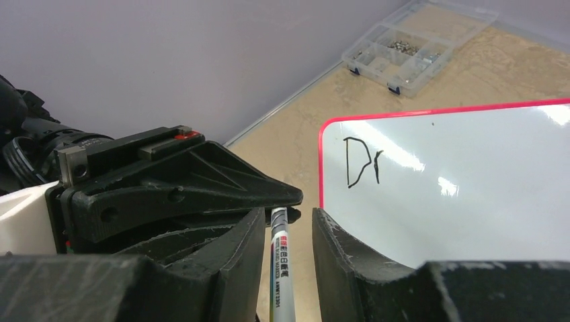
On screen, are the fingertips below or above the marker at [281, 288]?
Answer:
Above
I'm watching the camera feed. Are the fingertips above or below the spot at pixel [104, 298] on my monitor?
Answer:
Above
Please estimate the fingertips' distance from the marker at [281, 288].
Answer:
1.4 in
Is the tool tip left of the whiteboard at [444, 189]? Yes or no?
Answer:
Yes
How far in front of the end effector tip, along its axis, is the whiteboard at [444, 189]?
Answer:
5.0 in
